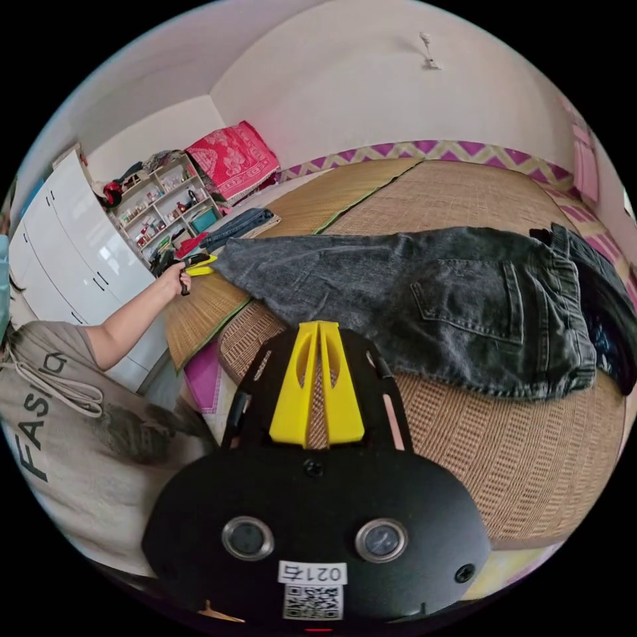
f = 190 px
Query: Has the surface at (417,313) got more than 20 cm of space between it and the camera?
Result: yes
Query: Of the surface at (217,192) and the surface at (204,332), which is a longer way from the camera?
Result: The more distant is the surface at (217,192).
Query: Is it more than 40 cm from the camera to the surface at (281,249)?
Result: yes
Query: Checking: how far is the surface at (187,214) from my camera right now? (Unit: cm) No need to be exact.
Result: 264 cm, roughly.
